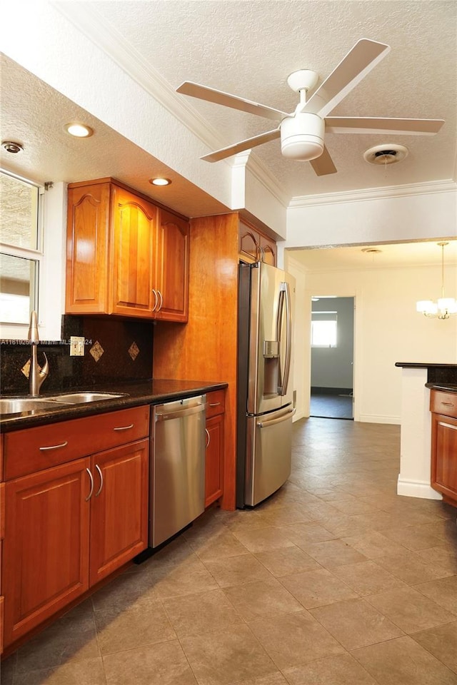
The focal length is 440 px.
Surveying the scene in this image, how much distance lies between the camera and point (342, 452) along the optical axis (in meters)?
5.00

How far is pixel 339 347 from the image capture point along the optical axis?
11.1 meters

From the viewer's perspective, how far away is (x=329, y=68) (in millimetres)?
2193

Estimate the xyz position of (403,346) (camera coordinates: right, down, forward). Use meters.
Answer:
(2.77, 0.06, 7.04)

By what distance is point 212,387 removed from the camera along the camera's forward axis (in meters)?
3.01

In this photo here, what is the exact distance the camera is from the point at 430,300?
6652 millimetres

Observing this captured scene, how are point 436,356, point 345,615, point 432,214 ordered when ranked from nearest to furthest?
point 345,615, point 432,214, point 436,356

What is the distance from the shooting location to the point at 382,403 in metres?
7.05

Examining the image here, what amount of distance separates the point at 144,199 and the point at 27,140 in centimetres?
87

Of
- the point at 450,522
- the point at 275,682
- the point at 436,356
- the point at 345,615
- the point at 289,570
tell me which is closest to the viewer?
the point at 275,682

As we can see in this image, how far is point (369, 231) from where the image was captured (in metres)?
3.85

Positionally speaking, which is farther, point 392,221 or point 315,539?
point 392,221

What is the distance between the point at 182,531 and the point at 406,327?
543cm

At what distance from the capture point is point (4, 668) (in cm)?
159

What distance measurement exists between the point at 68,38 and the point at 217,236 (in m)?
1.70

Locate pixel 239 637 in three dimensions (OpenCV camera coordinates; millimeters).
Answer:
(45, 1205, 1812)

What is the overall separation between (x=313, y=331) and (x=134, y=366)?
8530 mm

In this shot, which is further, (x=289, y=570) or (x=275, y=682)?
(x=289, y=570)

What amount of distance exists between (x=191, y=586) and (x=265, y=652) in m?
0.57

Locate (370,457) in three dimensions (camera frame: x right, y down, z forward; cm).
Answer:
(153, 125, 480)

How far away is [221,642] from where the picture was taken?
1778 mm

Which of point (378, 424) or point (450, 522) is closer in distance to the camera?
point (450, 522)

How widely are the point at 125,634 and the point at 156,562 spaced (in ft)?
2.02
